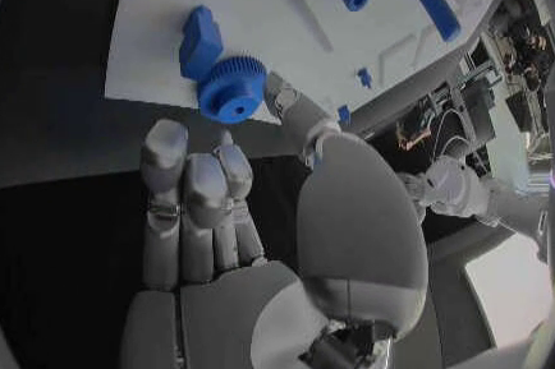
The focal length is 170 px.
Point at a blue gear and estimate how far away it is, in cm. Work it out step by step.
Pixel: (233, 88)
Endpoints: (232, 58), (232, 123)
Size in the image = 123 - 58 = 65 px
Actual size ≈ 4.5 cm
Distance = focal length × actual size / size in the image = 170 × 4.5 / 65 = 11.8 cm
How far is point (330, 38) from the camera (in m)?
0.106
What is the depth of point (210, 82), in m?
0.107
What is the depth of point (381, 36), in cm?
12.7
